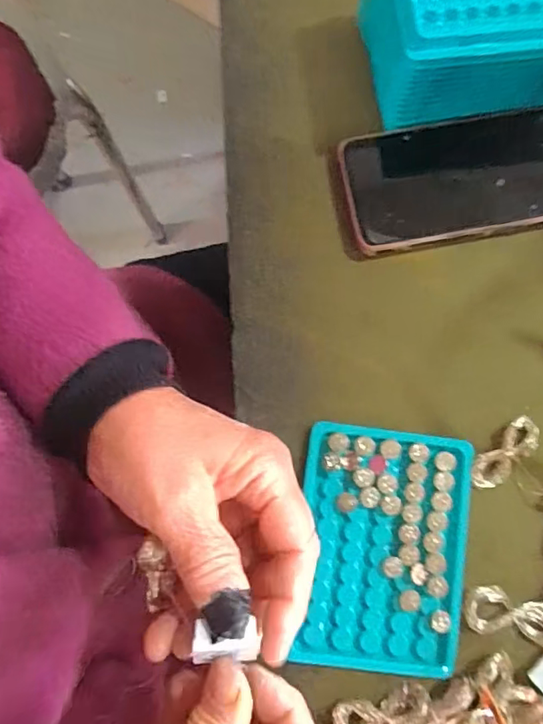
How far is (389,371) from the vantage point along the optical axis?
0.316 m

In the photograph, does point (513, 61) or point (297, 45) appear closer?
point (513, 61)

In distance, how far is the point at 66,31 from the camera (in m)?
1.235

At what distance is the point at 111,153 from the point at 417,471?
2.259 ft

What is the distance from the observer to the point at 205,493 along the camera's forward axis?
22.6 cm

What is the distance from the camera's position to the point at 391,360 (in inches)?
12.50

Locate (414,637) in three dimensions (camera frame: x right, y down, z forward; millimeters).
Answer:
(80, 154, 282)

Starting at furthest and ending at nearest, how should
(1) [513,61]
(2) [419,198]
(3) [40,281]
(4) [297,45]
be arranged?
1. (2) [419,198]
2. (4) [297,45]
3. (1) [513,61]
4. (3) [40,281]

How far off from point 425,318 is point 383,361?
38 millimetres

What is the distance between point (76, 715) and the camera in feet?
1.149

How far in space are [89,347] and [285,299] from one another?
12.6cm

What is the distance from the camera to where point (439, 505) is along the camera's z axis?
291mm

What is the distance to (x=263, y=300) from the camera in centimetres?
33.7

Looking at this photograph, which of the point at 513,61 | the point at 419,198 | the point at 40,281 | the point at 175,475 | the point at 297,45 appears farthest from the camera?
the point at 419,198

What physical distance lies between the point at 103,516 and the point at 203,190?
0.929 m

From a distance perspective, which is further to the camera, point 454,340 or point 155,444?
point 454,340

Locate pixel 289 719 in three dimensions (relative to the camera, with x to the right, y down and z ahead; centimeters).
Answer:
(0.9, 14.8, 21.5)

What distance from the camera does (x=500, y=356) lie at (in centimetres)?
31.5

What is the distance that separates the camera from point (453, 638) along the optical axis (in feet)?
0.907

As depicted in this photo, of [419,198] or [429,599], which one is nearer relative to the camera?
[429,599]

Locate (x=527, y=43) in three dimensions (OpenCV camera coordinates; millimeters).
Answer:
(142, -175, 285)

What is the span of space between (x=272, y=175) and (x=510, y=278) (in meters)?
0.170

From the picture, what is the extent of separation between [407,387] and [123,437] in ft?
0.549
